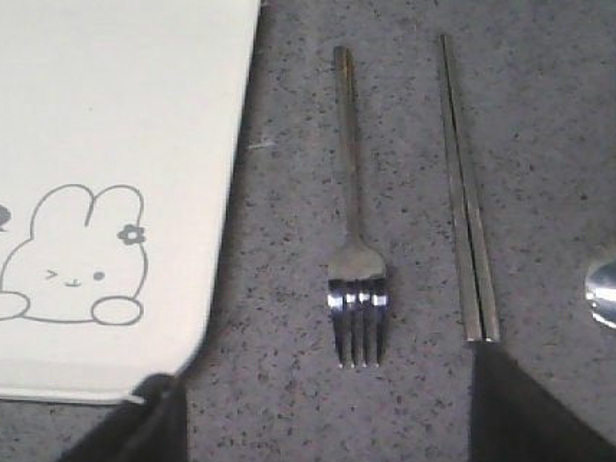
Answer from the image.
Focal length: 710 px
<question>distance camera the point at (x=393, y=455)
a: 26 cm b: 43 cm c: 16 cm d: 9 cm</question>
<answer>a</answer>
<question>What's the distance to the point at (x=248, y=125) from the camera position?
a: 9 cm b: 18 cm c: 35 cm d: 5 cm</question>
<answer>c</answer>
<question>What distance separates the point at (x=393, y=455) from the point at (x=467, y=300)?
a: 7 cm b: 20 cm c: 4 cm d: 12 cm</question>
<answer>a</answer>
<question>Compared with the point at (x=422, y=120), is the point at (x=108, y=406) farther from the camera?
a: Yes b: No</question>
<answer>b</answer>
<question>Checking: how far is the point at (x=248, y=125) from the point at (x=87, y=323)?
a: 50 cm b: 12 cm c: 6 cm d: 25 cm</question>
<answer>b</answer>
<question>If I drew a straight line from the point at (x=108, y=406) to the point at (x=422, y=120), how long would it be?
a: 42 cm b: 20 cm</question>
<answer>b</answer>
